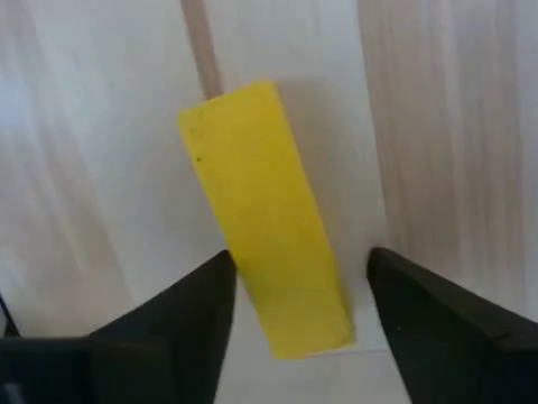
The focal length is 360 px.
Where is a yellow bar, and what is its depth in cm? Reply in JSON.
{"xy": [235, 128], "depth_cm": 7.8}
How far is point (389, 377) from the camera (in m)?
0.106
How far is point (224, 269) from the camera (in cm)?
9.0
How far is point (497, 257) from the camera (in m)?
0.090
